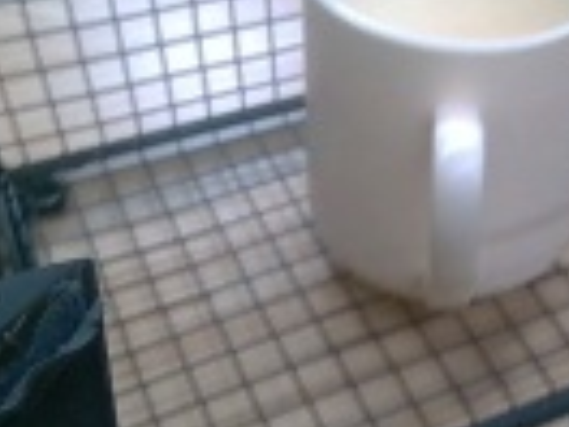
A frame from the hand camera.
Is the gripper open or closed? It isn't possible to tell, because no gripper jaws can be clearly made out in the photo.
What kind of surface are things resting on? A dark wire grid or mesh
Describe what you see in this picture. A white mug with a pale, light-brown drink in it stands on a dark wire grid, with its handle facing the camera. A dark, crinkled-looking object is at the lower left, and another section of wire grid is behind. The image is quite blurry.
Would you say the surface at (424, 338) is behind the white mug at (463, 84), depth-wise, from the camera's view? yep
